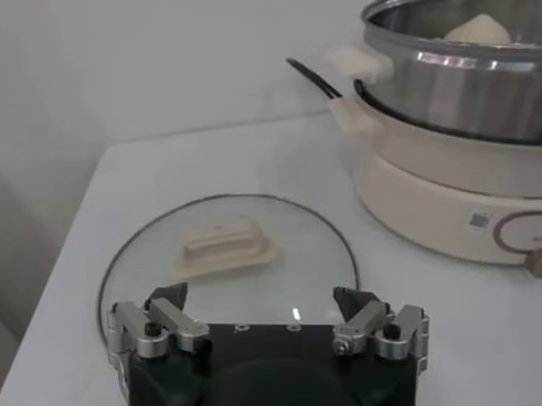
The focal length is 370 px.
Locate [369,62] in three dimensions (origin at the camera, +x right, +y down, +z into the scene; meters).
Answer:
(0.090, -0.131, 0.349)

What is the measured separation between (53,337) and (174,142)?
392 mm

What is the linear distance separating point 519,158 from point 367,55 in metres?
0.160

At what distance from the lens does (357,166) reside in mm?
469

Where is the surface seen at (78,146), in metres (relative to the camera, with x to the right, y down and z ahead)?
(-0.353, -0.104, 0.640)

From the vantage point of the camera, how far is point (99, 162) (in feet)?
2.005

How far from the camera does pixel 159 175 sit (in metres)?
0.564

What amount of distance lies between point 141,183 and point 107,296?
218 mm

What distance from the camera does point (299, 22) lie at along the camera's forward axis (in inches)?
23.60

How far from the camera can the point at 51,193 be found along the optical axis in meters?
0.680

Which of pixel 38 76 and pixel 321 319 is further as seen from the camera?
pixel 38 76

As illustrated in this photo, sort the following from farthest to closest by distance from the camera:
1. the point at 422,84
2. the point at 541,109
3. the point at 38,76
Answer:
the point at 38,76 > the point at 422,84 > the point at 541,109

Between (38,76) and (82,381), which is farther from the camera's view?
(38,76)

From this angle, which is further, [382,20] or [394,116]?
[382,20]

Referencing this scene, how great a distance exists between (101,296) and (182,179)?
0.227m

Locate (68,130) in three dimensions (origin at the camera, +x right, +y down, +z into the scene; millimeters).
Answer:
(-361, -129, 621)

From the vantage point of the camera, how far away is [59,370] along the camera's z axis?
31.1cm

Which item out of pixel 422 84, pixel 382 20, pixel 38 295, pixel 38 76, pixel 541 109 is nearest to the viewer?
pixel 541 109

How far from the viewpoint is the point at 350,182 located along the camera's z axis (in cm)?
52.0

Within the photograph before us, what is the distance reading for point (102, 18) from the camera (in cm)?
53.5

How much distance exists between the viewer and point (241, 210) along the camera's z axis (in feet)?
1.560

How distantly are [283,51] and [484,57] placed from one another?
0.387 metres

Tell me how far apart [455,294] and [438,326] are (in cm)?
4.4
